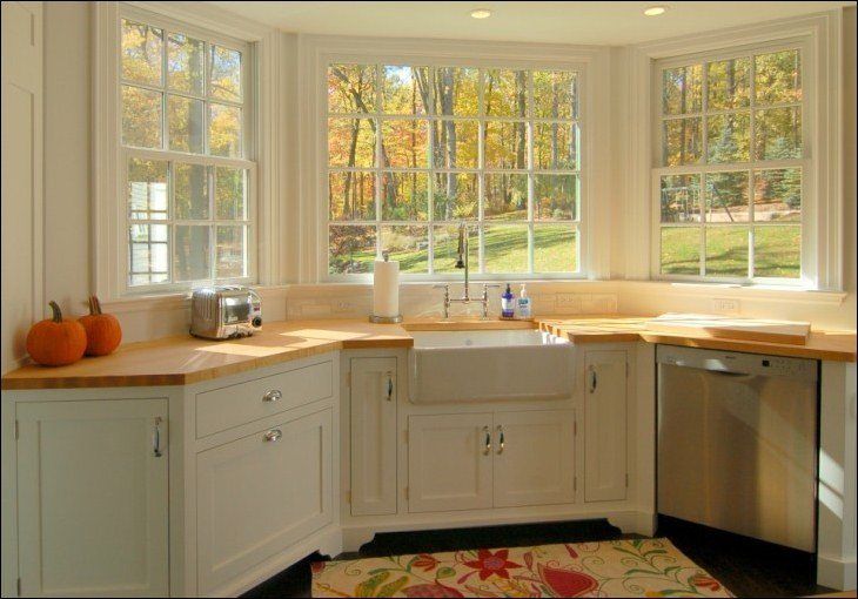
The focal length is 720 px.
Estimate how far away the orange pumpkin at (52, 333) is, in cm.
234.2
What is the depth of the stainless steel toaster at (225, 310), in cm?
295.3
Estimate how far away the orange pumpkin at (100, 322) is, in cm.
255.5
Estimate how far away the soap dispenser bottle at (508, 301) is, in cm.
360.0
